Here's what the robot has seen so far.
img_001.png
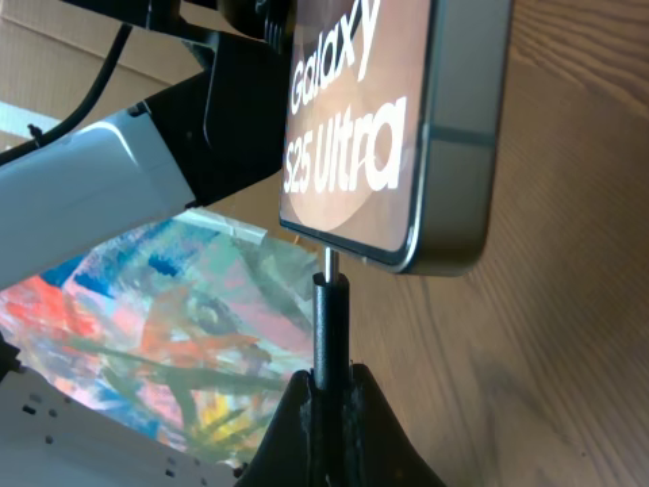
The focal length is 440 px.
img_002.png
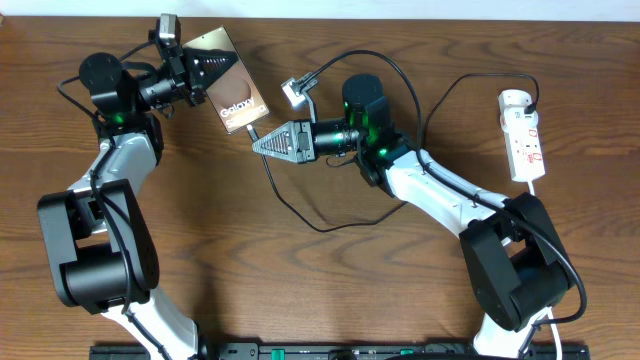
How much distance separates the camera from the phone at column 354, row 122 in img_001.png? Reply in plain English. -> The phone at column 354, row 122 in img_001.png appears at a camera distance of 61 mm.
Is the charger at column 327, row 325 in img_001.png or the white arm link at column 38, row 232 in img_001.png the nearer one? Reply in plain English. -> Out of the charger at column 327, row 325 in img_001.png and the white arm link at column 38, row 232 in img_001.png, closest to the camera is the charger.
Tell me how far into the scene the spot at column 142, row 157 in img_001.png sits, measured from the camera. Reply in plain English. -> The spot at column 142, row 157 in img_001.png has a depth from the camera of 198 mm.
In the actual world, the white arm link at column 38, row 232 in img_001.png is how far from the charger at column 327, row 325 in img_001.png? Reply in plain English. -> The Euclidean distance from the white arm link at column 38, row 232 in img_001.png to the charger at column 327, row 325 in img_001.png measures 175 mm.
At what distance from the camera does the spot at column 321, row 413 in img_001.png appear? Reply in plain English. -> As far as I can tell, the spot at column 321, row 413 in img_001.png is 76 mm from the camera.
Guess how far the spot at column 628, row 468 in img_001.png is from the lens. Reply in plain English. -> Along the camera's viewing axis, the spot at column 628, row 468 in img_001.png is 243 mm out.
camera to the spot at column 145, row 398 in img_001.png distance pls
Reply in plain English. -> Looking through the camera, the spot at column 145, row 398 in img_001.png is about 1129 mm away.
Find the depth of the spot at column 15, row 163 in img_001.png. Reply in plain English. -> The spot at column 15, row 163 in img_001.png has a depth from the camera of 195 mm.
